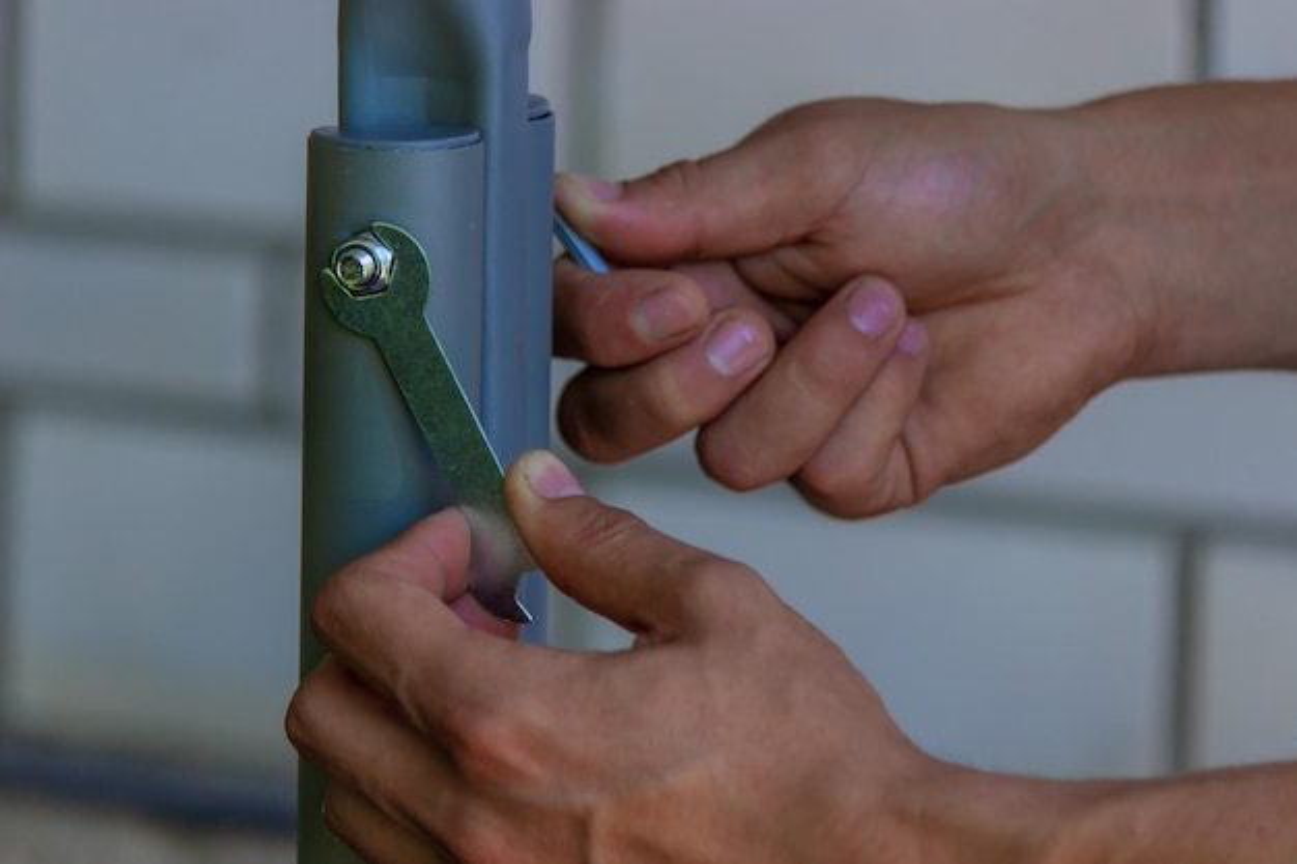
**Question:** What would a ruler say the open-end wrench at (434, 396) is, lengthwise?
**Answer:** 96 mm

